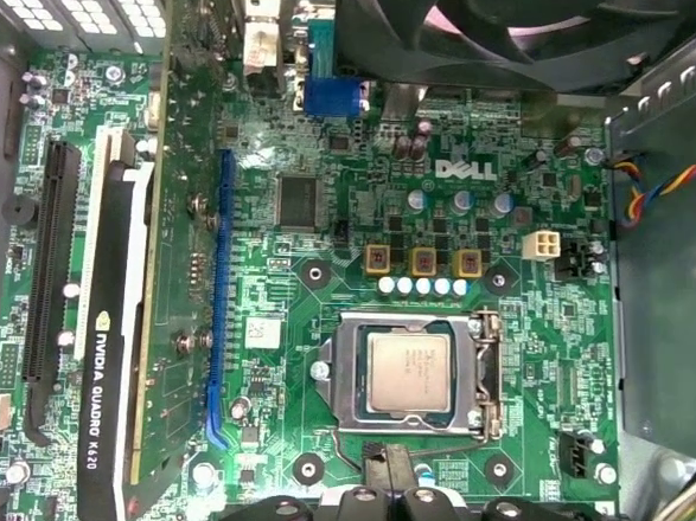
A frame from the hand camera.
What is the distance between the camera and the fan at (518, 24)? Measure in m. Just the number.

0.117

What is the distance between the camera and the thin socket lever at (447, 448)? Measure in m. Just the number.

0.183

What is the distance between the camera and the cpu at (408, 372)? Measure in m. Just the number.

0.180

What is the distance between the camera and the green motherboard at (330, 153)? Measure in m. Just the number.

0.196

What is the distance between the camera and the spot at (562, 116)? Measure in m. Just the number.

0.187

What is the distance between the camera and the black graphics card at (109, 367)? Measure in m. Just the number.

0.111

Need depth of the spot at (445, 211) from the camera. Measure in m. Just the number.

0.196

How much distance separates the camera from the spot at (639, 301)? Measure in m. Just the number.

0.193

